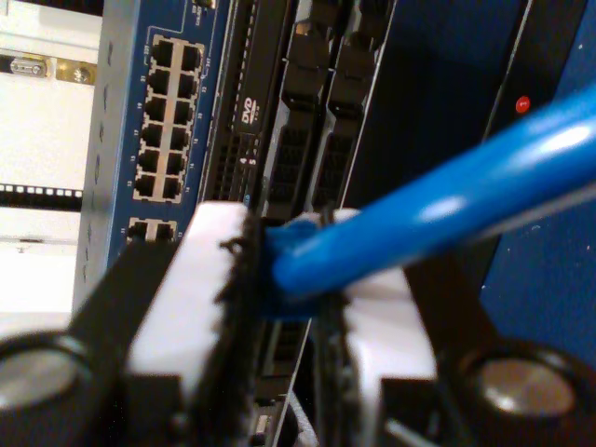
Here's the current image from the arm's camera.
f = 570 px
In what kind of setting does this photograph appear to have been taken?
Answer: Among rack-mounted computer equipment
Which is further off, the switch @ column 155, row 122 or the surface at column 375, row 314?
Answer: The switch @ column 155, row 122, by depth.
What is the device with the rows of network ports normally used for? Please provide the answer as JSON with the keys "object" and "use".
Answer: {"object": "network switch", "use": "connecting computers and other devices together on a wired network"}
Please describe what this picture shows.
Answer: A gripper with white and black fingers holds a blue, rod-like object in front of computer and networking equipment.
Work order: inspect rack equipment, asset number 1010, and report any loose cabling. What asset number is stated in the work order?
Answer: Asset number 1010
